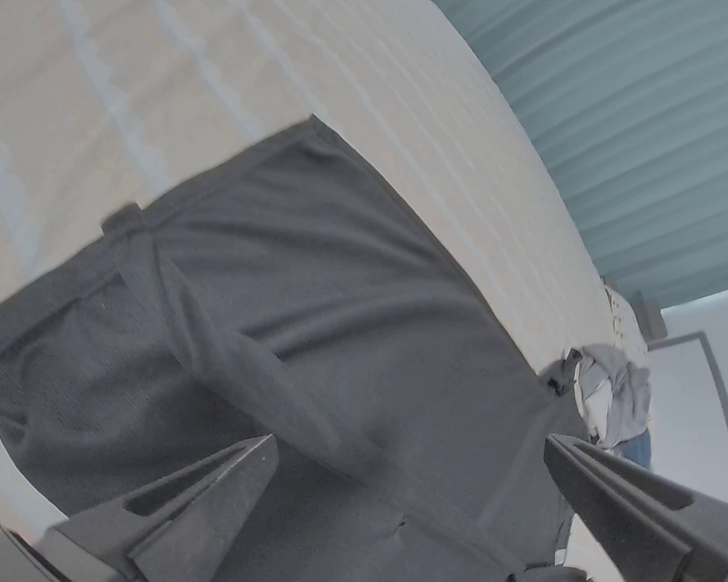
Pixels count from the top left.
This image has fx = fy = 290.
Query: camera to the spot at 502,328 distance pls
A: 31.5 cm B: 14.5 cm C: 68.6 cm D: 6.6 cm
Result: A: 31.5 cm
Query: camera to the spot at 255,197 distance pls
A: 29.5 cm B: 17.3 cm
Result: B: 17.3 cm
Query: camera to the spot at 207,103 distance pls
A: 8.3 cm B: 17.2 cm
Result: B: 17.2 cm
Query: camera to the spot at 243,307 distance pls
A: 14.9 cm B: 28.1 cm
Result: A: 14.9 cm
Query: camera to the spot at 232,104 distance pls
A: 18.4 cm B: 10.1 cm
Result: A: 18.4 cm
